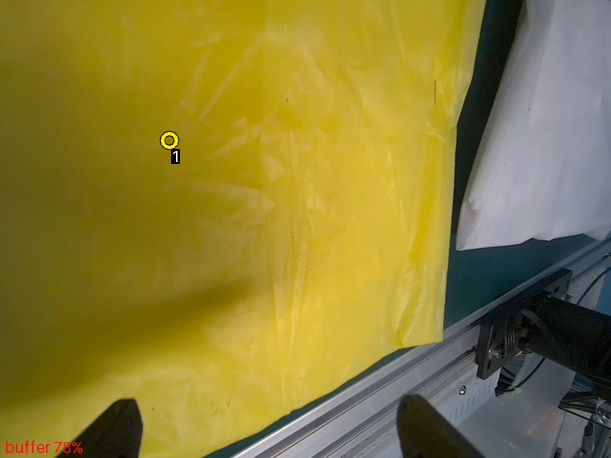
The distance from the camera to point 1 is 111 mm.
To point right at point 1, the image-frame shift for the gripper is up.
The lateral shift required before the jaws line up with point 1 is 37 mm to the left.
